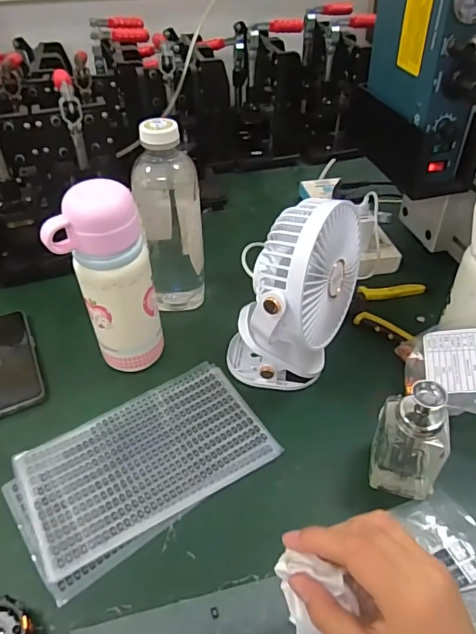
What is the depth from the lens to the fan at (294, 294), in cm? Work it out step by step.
Opposite edges: (311, 198), (280, 390)
Actual span parallel to the image plane ≈ 20.5 cm
Span in the image = √((311 − 280)² + (390 − 198)²) = 194 px
Focal length ≈ 470 px
Distance from the camera = focal length × actual span ÷ span in the image = 470 × 20.5 ÷ 194 = 49.7 cm
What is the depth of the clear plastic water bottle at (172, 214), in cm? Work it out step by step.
Opposite edges: (156, 117), (179, 311)
Actual span parallel to the image plane ≈ 22.9 cm
Span in the image = √((179 − 156)² + (311 − 117)²) = 195 px
Distance from the camera = focal length × actual span ÷ span in the image = 470 × 22.9 ÷ 195 = 55.2 cm
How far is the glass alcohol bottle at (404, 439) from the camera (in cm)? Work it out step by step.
Opposite edges: (428, 380), (400, 496)
Actual span parallel to the image plane ≈ 10.3 cm
Span in the image = √((428 − 400)² + (496 − 380)²) = 119 px
Distance from the camera = focal length × actual span ÷ span in the image = 470 × 10.3 ÷ 119 = 40.7 cm
